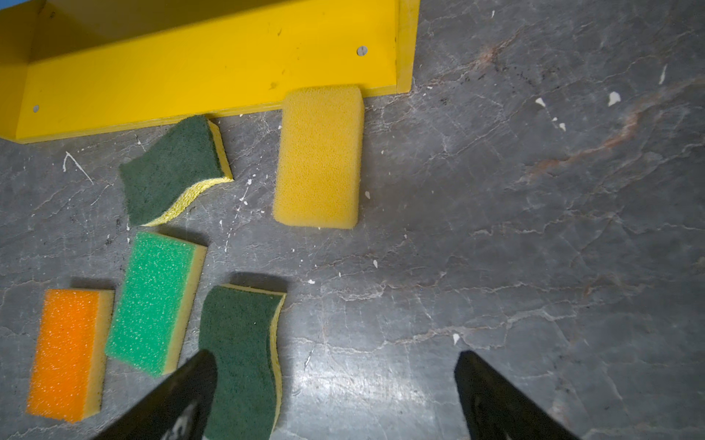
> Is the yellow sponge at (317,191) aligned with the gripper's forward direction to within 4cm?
Yes
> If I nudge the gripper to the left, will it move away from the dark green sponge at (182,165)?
No
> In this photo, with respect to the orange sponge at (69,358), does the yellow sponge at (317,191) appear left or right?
Right
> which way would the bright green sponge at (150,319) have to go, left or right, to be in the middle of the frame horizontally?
Right
